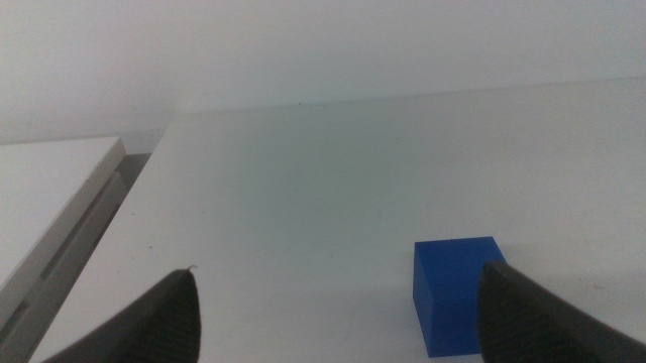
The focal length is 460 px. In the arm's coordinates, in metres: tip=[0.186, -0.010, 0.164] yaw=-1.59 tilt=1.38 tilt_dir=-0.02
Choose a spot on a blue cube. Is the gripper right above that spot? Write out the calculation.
Blue cube: at (454, 293)
Where the gripper would land: below the image
Gap right in the image ≈ 0.064 m
Gap up in the image ≈ 0.095 m
Image right, in the arm's axes = (cos(yaw), sin(yaw)) = (cos(-1.59), sin(-1.59)) = (-0.019, -1.000)
Image up, in the arm's axes = (-sin(yaw), cos(yaw)) = (1.000, -0.019)
Move = gap right * image right + gap up * image up = 0.064 * (-0.019, -1.000) + 0.095 * (1.000, -0.019) = (0.094, -0.066) m
Target = tip + move = (0.186, -0.010) + (0.094, -0.066) = (0.280, -0.076) m
Length of the move = sqrt(0.094^2 + (-0.066)^2) = 0.115 m
Lined up (within 0.02 m)? 0.115 >= 0.02, so no
